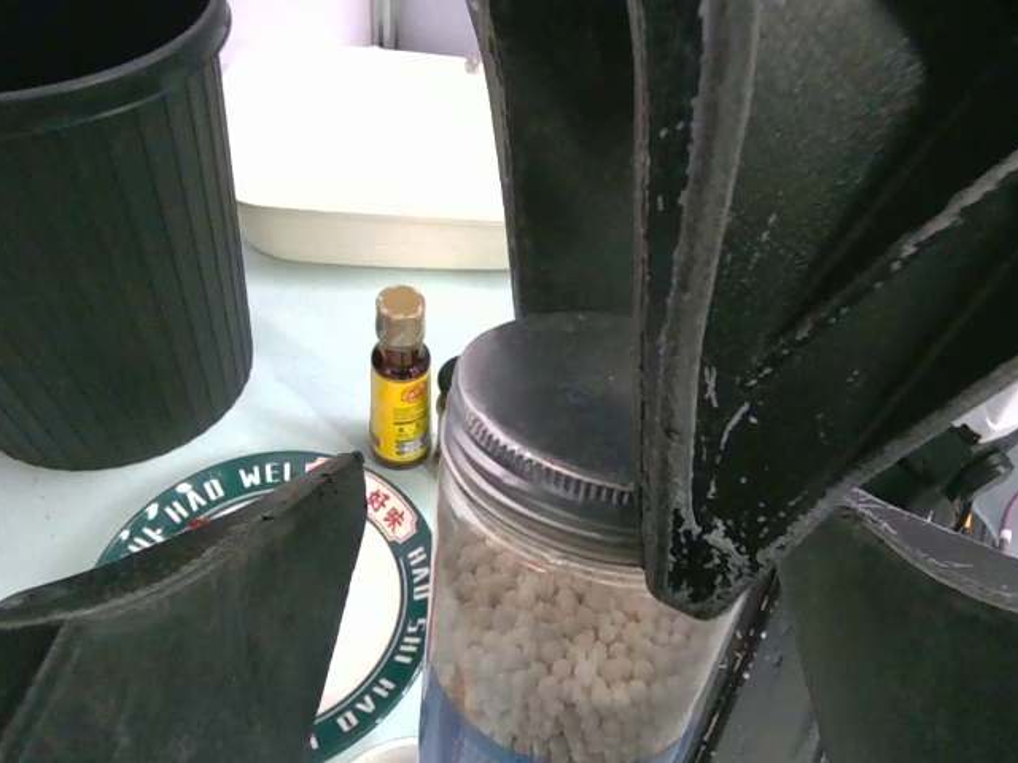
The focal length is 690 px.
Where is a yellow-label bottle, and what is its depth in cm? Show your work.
Position in the image: (400, 358)
Opposite edges: (371, 376), (428, 376)
Apparent size = 428 - 371 = 57 px
Actual size ~ 3.5 cm
Depth = focal length * actual size / apparent size = 690 * 3.5 / 57 = 42.4 cm
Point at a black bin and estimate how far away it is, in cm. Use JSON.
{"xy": [72, 333], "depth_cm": 35.4}
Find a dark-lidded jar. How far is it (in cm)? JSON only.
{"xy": [568, 663], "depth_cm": 10.7}
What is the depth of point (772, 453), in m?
0.08
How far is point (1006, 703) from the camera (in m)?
0.07
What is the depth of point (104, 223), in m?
0.32
